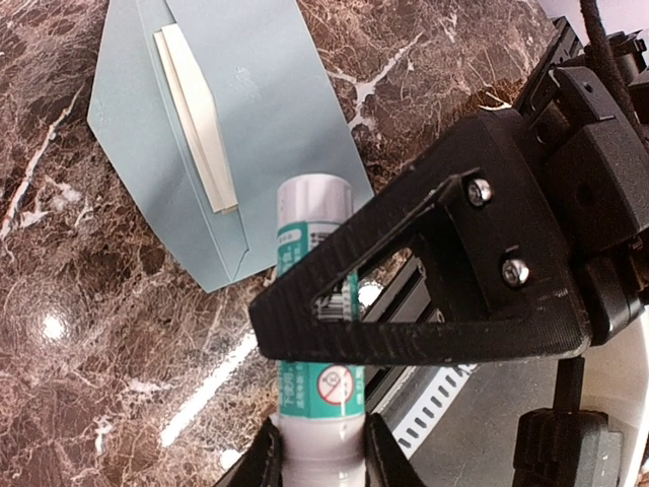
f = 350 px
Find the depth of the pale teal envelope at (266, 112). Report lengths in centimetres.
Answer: Roughly 20.4 centimeters
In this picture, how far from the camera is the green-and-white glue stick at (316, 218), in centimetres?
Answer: Roughly 8.5 centimeters
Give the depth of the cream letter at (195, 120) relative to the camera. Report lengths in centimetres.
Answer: Roughly 19.0 centimeters
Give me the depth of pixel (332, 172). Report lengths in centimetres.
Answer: Roughly 22.5 centimeters
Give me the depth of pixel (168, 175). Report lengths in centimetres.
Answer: Roughly 18.3 centimeters
